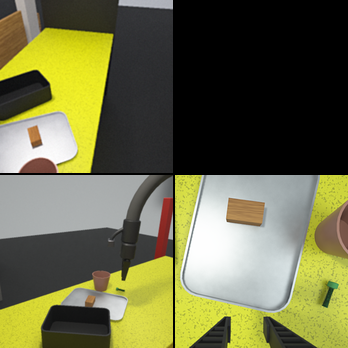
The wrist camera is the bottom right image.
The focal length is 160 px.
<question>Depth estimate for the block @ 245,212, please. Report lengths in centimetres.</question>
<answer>23.9 cm</answer>
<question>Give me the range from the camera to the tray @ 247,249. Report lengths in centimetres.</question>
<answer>26.5 cm</answer>
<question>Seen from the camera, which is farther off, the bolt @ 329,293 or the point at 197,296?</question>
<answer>The bolt @ 329,293</answer>
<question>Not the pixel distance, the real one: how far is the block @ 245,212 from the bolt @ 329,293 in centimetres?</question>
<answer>19.2 cm</answer>
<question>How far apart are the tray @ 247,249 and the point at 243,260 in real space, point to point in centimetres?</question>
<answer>1.9 cm</answer>
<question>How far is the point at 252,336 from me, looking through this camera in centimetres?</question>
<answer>27.2 cm</answer>
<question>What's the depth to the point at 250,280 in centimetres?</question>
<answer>26.7 cm</answer>
